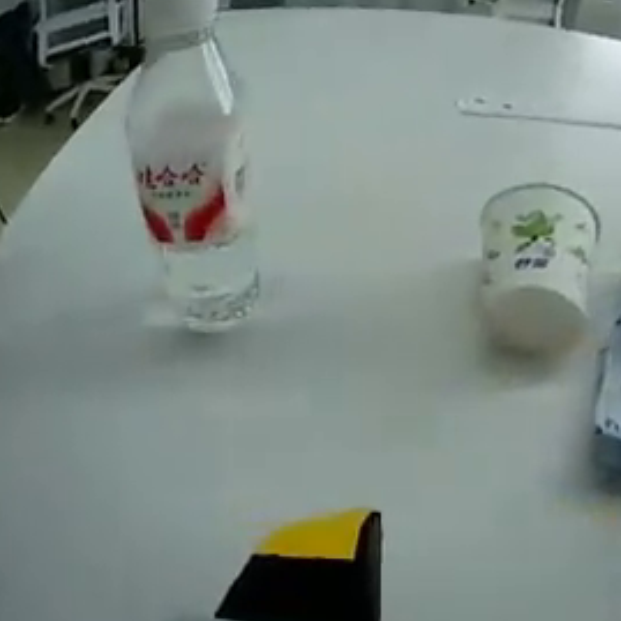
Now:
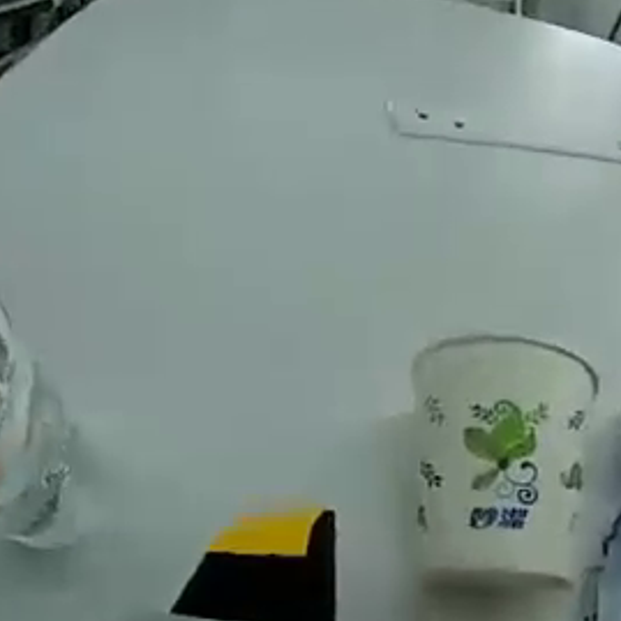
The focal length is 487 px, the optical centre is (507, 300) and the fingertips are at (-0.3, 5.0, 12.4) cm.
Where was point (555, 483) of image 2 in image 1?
[566, 251]
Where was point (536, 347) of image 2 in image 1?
[558, 190]
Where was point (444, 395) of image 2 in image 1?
[500, 216]
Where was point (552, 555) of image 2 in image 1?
[569, 288]
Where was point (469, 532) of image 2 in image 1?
[514, 271]
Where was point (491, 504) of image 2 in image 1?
[527, 256]
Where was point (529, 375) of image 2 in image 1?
[552, 202]
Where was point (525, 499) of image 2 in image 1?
[547, 254]
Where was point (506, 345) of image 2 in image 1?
[538, 188]
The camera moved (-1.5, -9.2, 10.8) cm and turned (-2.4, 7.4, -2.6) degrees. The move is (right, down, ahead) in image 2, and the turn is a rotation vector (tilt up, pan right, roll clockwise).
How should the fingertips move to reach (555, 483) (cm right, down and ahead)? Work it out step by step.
In image 1: (566, 251)
Lens distortion: small
Without the rotation = (566, 251) rotated by (2.4, -7.4, 2.6) degrees = (506, 232)
Parallax in y = 232 - 483 = -251 px
Pixels from centre = 232 - 300 = -68 px
Depth = (focal length * move down - pixels from centre * move ahead) / parallax = (487 * (-9.2) - (-68) * 10.8) / (-251) = (-4480.4 - (-734.4)) / (-251) = -3746 / (-251) = 14.9 cm
Right of the camera ~ 1.5 cm
Down from the camera ~ 5.9 cm
Offset = (right, down, depth) - fingertips = (1.5, 5.9, 14.9) - (-0.3, 5.0, 12.4) = (1.8, 0.9, 2.5) cm
Is that point where the fingertips would close? no
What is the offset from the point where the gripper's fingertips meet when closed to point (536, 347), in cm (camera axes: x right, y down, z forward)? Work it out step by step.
In image 1: (558, 190)
Lens distortion: small
Without the rotation = (558, 190) rotated by (2.4, -7.4, 2.6) degrees = (501, 170)
Parallax in y = 170 - 347 = -177 px
Pixels from centre = 170 - 300 = -130 px
Depth = (focal length * move down - pixels from centre * move ahead) / parallax = (487 * (-9.2) - (-130) * 10.8) / (-177) = (-4480.4 - (-1404)) / (-177) = -3076.4 / (-177) = 17.4 cm
Right of the camera = (x - centre x) * depth / focal length = (536 - 507) * 17.4 / 487 = 1.0 cm
Down from the camera = (y - centre y) * depth / focal length = (347 - 300) * 17.4 / 487 = 1.7 cm
Offset = (right, down, depth) - fingertips = (1.0, 1.7, 17.4) - (-0.3, 5.0, 12.4) = (1.3, -3.3, 5.0) cm
Is that point where the fingertips would close? no
